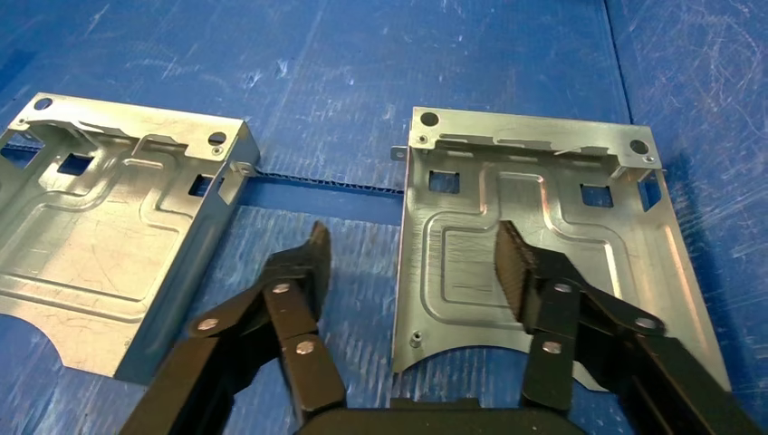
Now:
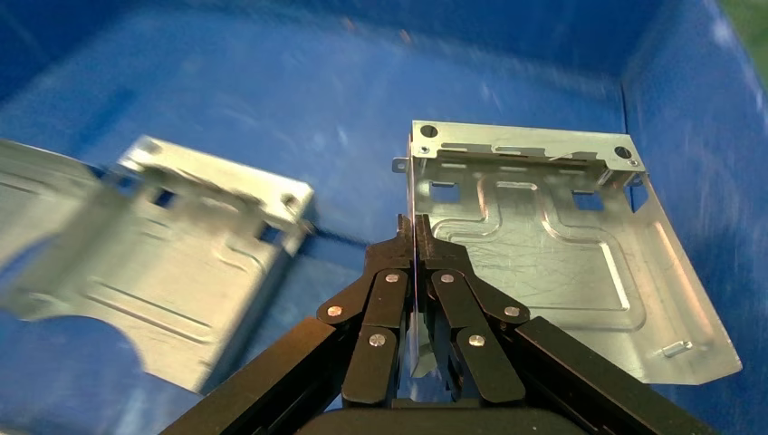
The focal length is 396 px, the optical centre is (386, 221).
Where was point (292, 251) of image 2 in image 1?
[230, 200]
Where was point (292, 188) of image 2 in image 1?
[223, 127]
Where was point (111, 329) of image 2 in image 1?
[20, 322]
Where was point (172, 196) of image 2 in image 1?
[87, 162]
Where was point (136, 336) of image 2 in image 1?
[50, 326]
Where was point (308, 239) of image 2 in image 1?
[251, 185]
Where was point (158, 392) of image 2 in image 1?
[80, 388]
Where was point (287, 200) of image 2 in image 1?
[217, 141]
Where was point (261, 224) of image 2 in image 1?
[192, 177]
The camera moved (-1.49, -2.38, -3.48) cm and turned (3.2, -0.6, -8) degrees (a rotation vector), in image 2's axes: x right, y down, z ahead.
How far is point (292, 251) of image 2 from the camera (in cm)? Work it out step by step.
Same point in image 1: (230, 200)
Lens distortion: small
Corrected for the turn = (230, 200) rotated by (-3.2, 0.6, 8) degrees = (238, 201)
Parallax in x = 238 - 292 = -54 px
Pixels from centre = 238 - 386 = -148 px
Depth = (focal length * move right - pixels from centre * move ahead) / parallax = (396 * (-1.49) - (-148) * (-3.48)) / (-54) = (-590.04 - 515.04) / (-54) = -1105.08 / (-54) = 20.5 cm
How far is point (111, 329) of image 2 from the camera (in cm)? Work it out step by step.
Same point in image 1: (20, 322)
Lens distortion: small
Corrected for the turn = (20, 322) rotated by (-3.2, 0.6, 8) degrees = (11, 293)
Parallax in x = 11 - 111 = -100 px
Pixels from centre = 11 - 386 = -375 px
Depth = (focal length * move right - pixels from centre * move ahead) / parallax = (396 * (-1.49) - (-375) * (-3.48)) / (-100) = (-590.04 - 1305) / (-100) = -1895.04 / (-100) = 19.0 cm
